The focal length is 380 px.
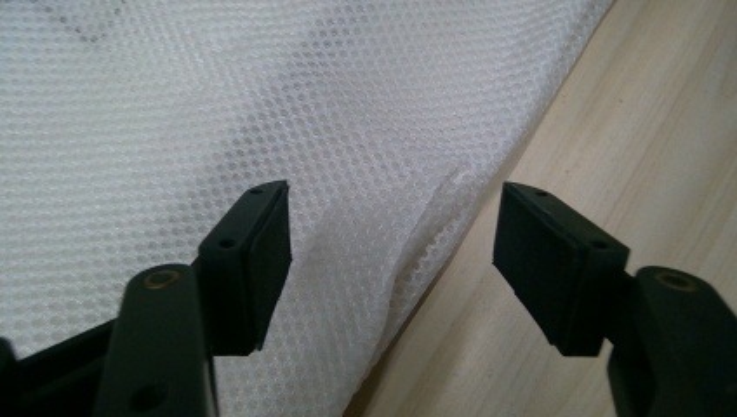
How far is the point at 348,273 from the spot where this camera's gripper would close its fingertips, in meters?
0.034

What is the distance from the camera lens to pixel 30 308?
0.132 m

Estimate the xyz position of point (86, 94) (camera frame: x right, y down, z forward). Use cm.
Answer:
(-10.8, -4.4, 14.3)

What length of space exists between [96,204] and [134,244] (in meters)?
0.021

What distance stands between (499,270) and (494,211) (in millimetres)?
43

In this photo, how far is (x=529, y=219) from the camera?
3.37 inches

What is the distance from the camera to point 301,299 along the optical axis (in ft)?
0.431

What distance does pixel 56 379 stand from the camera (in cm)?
6.1

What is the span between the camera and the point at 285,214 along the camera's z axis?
3.80 inches

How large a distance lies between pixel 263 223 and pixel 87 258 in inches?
3.75

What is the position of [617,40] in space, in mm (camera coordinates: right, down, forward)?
(97, -66, 146)

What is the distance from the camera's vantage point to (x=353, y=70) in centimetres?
14.3

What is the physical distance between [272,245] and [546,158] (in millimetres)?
106

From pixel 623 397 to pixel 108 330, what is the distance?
89mm

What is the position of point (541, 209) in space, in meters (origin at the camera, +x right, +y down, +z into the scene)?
(0.038, 0.000, 0.084)

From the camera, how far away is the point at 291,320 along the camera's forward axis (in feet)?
0.426

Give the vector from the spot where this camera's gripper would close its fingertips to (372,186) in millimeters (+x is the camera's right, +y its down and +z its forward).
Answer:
(-8, -10, 25)

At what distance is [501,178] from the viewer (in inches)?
5.44

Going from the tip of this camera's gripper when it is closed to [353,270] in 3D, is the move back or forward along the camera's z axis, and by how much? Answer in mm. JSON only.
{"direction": "forward", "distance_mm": 21}

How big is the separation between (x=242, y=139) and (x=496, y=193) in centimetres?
9.6

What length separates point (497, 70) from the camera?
14.3 cm

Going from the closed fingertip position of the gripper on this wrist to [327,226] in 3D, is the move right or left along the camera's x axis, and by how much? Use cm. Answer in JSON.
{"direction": "left", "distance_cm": 2.5}
